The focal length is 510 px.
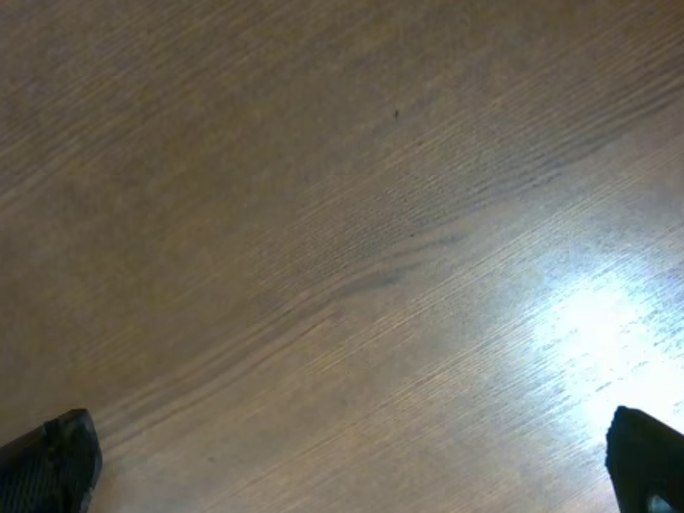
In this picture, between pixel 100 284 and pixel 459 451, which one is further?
pixel 459 451

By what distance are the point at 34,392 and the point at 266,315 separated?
0.16 metres

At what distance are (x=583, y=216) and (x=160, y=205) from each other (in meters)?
0.28

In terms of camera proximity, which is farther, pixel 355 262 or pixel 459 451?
pixel 459 451

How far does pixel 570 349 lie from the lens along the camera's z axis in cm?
35.3

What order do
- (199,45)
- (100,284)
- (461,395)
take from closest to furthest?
(199,45)
(100,284)
(461,395)

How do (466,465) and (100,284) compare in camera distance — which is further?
(466,465)

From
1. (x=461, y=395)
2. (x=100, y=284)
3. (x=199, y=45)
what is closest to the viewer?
(x=199, y=45)

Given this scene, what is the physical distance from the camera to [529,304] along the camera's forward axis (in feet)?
1.14

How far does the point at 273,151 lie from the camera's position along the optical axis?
0.32 m

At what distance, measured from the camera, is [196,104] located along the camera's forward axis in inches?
12.24

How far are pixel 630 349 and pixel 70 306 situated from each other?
0.39 m

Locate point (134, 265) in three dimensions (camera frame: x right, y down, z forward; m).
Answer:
(-0.134, 0.006, 0.325)

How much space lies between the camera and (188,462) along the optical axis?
0.35m

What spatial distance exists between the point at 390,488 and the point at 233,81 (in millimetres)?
299

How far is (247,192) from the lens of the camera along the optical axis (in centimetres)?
32.2

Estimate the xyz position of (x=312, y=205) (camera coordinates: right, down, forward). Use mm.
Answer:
(-19, -33, 326)

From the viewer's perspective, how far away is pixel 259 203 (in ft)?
1.06

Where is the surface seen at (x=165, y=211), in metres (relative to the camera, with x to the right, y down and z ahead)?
(-0.113, -0.029, 0.321)

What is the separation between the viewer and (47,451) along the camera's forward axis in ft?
0.26

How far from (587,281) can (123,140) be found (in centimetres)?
32.0

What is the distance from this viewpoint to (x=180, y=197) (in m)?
0.32

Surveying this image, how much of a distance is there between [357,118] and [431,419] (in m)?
0.21
